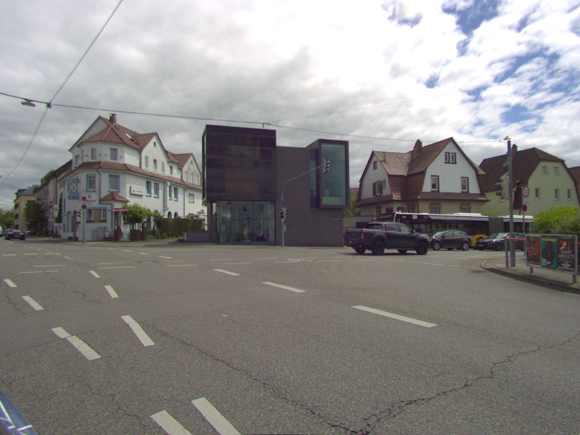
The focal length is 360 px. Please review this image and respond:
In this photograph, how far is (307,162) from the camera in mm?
33294

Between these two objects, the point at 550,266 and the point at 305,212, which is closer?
the point at 550,266

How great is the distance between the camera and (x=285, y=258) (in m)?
17.7

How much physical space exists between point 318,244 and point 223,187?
33.1 ft

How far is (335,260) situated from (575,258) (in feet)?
32.4

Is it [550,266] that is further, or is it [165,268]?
[165,268]

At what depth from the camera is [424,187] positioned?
36.6m

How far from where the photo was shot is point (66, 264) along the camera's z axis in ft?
43.3

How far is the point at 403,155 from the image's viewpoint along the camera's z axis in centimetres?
4251

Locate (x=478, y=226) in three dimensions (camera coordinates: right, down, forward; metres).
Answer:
(17.56, 0.78, 34.14)

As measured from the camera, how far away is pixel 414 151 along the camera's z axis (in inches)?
1634

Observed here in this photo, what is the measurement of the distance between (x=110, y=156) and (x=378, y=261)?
107 feet

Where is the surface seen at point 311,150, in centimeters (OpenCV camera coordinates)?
(201, -604, 3361)

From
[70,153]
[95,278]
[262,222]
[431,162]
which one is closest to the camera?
[95,278]

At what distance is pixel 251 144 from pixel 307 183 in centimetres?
613

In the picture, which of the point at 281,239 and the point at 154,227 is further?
the point at 154,227

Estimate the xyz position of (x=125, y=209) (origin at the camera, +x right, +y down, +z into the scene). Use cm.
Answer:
(-1739, -84, 3793)

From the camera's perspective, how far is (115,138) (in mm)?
39281

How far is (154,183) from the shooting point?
4397 cm

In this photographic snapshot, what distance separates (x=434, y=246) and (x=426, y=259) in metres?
7.26

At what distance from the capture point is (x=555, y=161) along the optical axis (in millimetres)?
42434

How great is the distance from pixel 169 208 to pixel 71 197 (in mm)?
12337

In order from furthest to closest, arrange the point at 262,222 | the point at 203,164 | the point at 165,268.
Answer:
the point at 262,222, the point at 203,164, the point at 165,268
